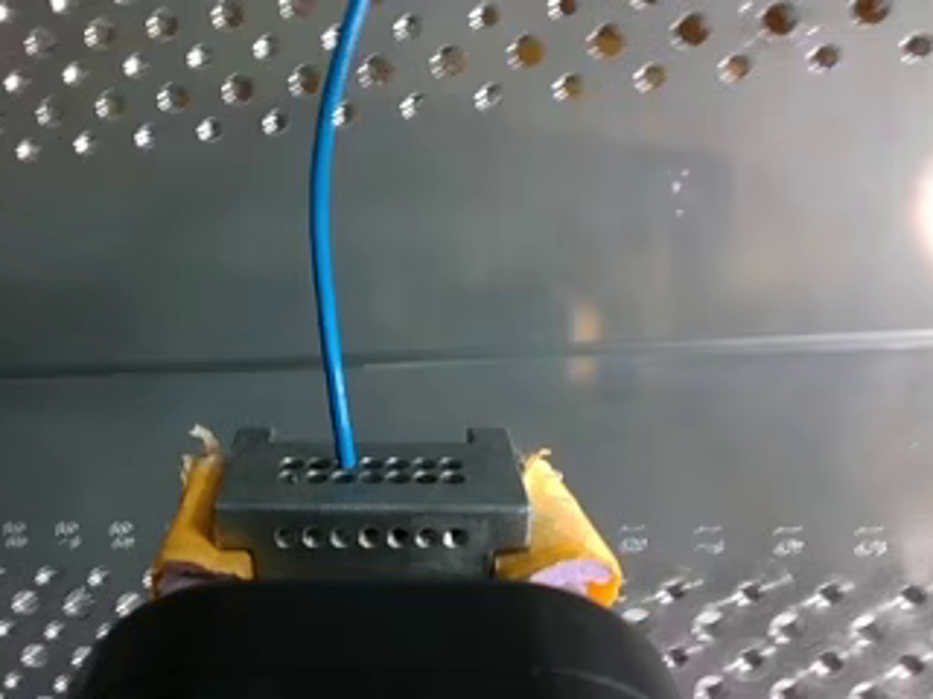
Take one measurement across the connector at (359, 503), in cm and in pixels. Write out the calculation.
Physical size ~ 4.0 cm
Endpoints: (217, 503), (526, 503)
Apparent size = 526 - 217 = 309 px
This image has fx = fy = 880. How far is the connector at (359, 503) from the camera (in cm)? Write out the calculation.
Distance = focal length * physical size / apparent size = 880 * 4.0 / 309 = 11.4 cm
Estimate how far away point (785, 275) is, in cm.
22.3
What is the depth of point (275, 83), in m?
0.245
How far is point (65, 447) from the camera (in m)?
0.286
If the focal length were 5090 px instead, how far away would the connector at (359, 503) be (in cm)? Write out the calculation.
Distance = focal length * physical size / apparent size = 5090 * 4.0 / 309 = 65.9 cm
